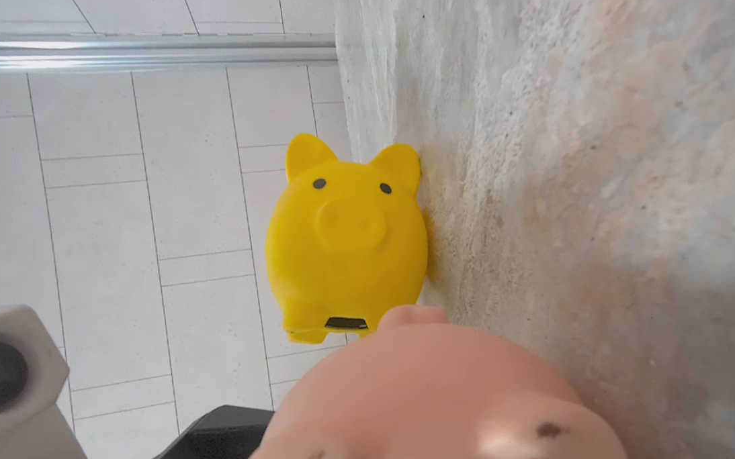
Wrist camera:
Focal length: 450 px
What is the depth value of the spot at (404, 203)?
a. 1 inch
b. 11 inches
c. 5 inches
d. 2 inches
b. 11 inches
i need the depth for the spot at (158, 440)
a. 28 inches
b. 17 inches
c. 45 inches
a. 28 inches
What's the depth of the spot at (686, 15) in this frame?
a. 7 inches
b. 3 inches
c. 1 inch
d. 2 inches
b. 3 inches
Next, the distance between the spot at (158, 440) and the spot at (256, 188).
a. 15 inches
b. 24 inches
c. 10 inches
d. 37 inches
a. 15 inches
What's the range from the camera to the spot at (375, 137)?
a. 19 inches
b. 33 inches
a. 19 inches
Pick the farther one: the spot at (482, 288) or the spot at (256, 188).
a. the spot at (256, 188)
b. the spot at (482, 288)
a. the spot at (256, 188)
